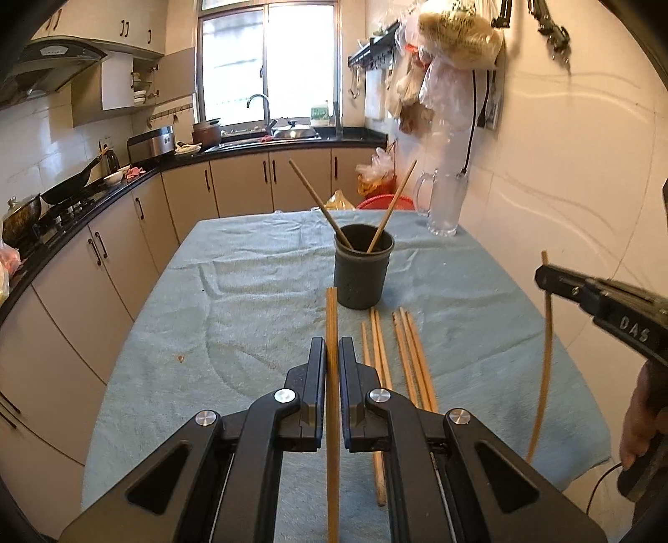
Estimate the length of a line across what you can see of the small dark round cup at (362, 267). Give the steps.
Physical size ≈ 12.5 cm
Edges: (362, 309), (364, 224)
Size in pixels = √((364 − 362)² + (309 − 224)²) = 85 px
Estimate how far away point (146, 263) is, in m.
1.16
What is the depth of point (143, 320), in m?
0.33
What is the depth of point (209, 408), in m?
0.24
